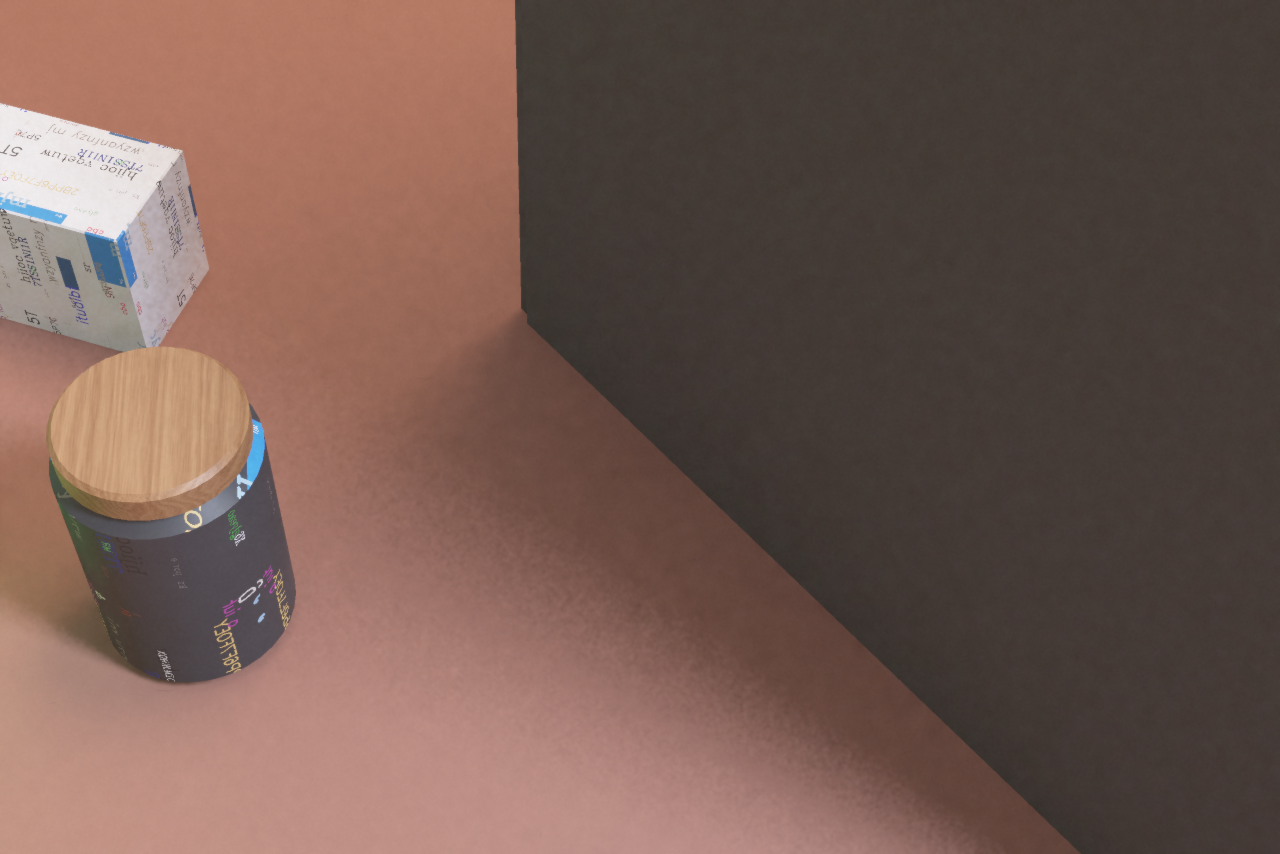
### I want the one farther from the camera, point (1035, 729) or point (71, 275).
Point (71, 275)

### I want the one farther from the camera, point (1033, 251) or the jar at (173, 512).
The jar at (173, 512)

### I want the one farther from the camera, point (508, 178) or point (810, 555).
Point (508, 178)

### I want the one farther from the camera, point (358, 386) or point (231, 635).
Point (358, 386)

### I'd like to know the distance between point (358, 386) and the jar at (173, 512).
7.7 inches

### How far is point (71, 275) from point (810, 555)?
13.6 inches

